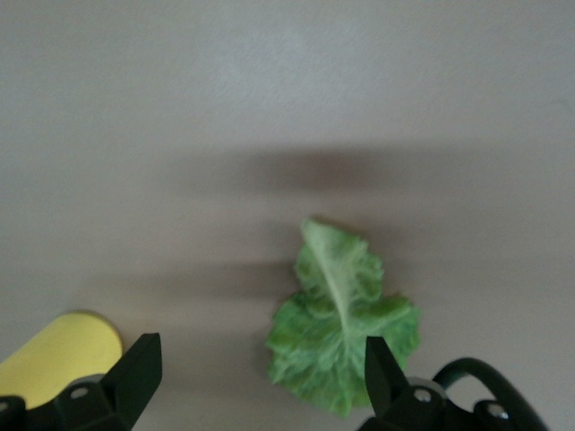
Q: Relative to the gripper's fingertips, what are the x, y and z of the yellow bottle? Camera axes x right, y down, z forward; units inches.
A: (-5.6, 1.4, 3.4)
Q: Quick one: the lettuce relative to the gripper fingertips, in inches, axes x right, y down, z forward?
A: (1.4, 0.8, 3.7)
